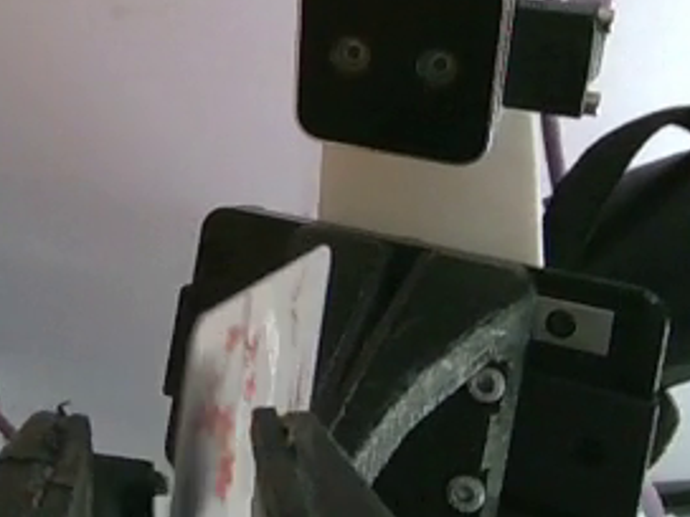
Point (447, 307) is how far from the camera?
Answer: ~18.6 cm
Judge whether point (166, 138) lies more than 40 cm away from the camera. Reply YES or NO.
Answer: YES
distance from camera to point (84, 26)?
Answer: ~66.5 cm
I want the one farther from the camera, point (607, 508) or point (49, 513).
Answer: point (607, 508)
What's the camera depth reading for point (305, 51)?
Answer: ~21.1 cm
